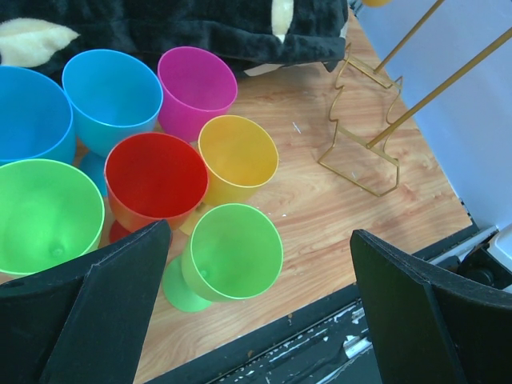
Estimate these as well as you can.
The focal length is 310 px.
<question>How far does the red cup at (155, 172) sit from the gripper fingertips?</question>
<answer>20.1 cm</answer>
